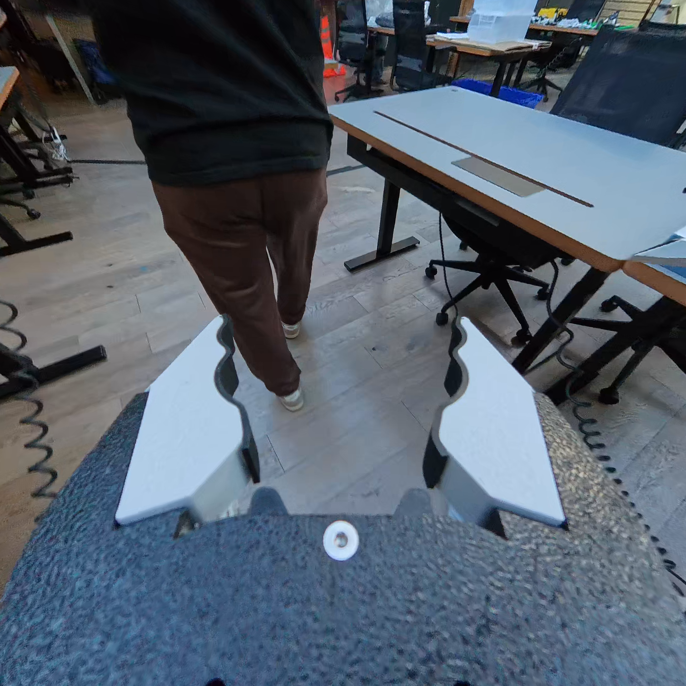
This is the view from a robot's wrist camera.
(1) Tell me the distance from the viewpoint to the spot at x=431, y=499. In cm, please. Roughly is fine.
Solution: 100
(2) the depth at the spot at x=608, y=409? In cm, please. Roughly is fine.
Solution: 123
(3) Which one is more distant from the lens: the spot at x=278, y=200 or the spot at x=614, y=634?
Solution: spot at x=278, y=200
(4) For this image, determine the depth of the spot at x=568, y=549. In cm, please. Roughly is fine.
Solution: 5
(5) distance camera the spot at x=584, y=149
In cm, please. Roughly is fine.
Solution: 92
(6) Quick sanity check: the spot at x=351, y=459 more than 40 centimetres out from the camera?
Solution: Yes
